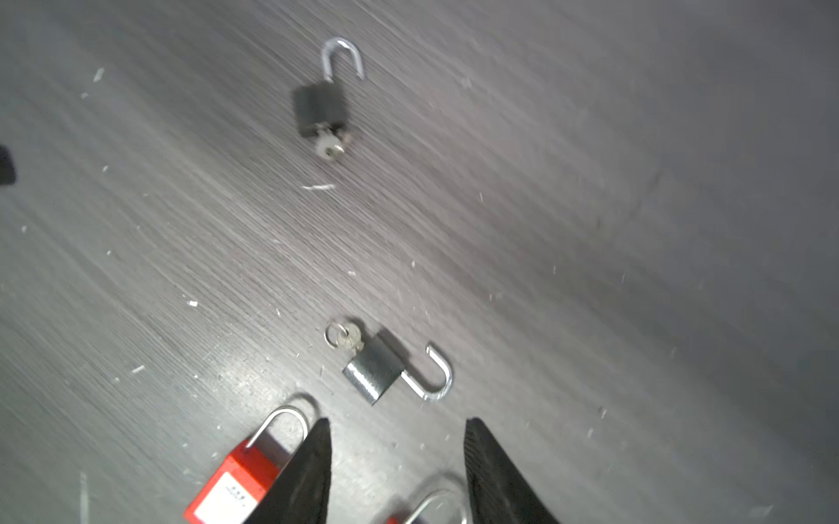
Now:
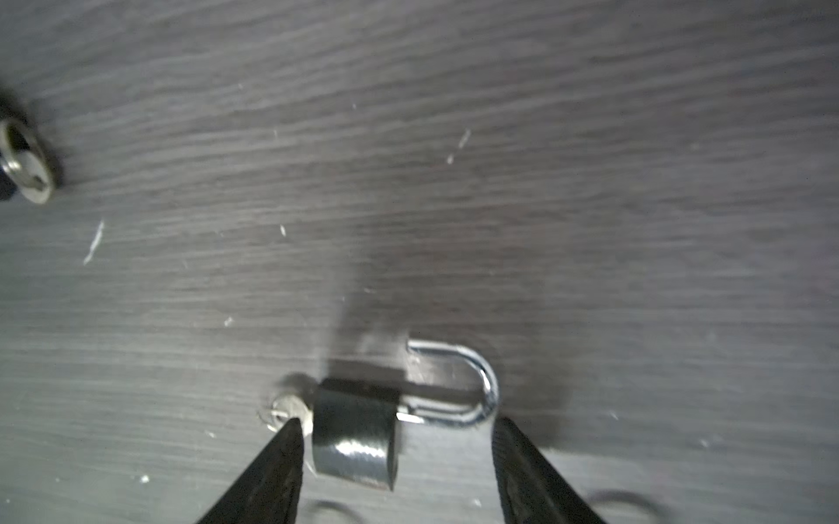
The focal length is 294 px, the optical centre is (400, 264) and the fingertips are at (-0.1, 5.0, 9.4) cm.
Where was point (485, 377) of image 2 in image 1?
[446, 385]
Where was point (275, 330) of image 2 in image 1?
[371, 295]
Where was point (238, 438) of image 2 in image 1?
[293, 327]
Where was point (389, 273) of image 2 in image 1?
[440, 314]
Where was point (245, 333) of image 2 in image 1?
[355, 284]
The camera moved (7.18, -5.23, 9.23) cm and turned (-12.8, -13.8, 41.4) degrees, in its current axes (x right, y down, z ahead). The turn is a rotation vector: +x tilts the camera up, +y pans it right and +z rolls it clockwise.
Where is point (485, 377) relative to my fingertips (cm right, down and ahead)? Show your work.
Match in image 1: (446, 385)
Lens distortion: small
With the camera's turn undone = (446, 385) rotated by (12.8, 13.8, -41.4) degrees = (564, 239)
Disparity in y = 239 - 377 = -138 px
Pixels from centre = 239 - 264 = -25 px
Depth = (focal length × move down - pixels from centre × move ahead) / disparity = (294 × (-5.23) - (-25) × 9.23) / (-138) = (-1537.62 - (-230.75)) / (-138) = -1306.87 / (-138) = 9.5 cm
Right of the camera ≈ 2.8 cm
Down from the camera ≈ 3.4 cm
From the fingertips = (right, down, depth) - fingertips = (2.8, 3.4, 9.5) - (-0.1, 5.0, 9.4) = (2.9, -1.6, 0.1) cm
Between the fingers? maybe
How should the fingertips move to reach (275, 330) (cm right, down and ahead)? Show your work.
Match in image 1: (371, 295)
Lens distortion: small
With the camera's turn undone = (371, 295) rotated by (12.8, 13.8, -41.4) degrees = (441, 221)
Disparity in x = 441 - 275 = 166 px
Pixels from centre = 441 - 400 = 41 px
Depth = (focal length × move right - pixels from centre × move ahead) / disparity = (294 × 7.18 - 41 × 9.23) / 166 = (2110.92 - 378.43) / 166 = 1732.49 / 166 = 10.4 cm
Right of the camera = (x - centre x) × depth / focal length = (275 - 400) × 10.4 / 294 = -4.4 cm
Down from the camera = (y - centre y) × depth / focal length = (330 - 264) × 10.4 / 294 = 2.3 cm
From the fingertips = (right, down, depth) - fingertips = (-4.4, 2.3, 10.4) - (-0.1, 5.0, 9.4) = (-4.3, -2.7, 1.0) cm
Between the fingers? no
